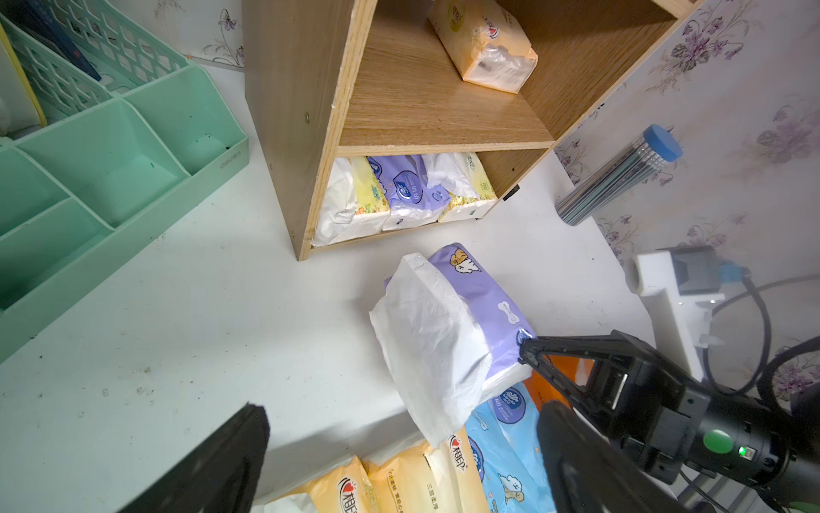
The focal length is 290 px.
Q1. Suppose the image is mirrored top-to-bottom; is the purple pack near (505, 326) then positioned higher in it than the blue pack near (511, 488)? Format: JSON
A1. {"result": "no"}

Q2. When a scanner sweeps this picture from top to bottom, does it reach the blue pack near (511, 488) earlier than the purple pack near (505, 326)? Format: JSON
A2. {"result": "no"}

